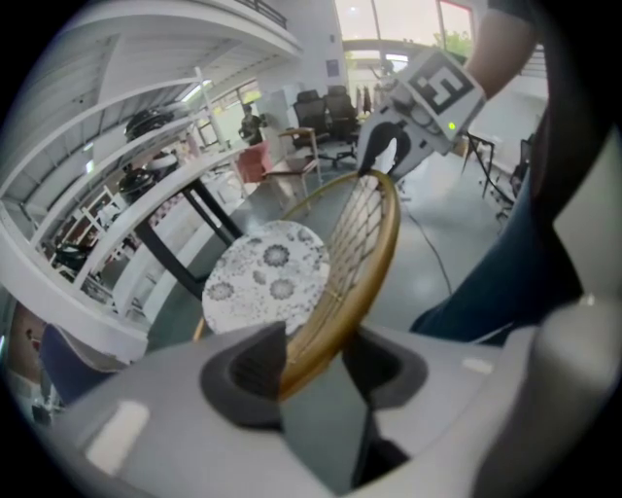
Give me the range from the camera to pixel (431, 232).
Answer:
39.0 inches
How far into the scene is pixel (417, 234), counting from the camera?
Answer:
39.3 inches
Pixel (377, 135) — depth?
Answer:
6.7 inches
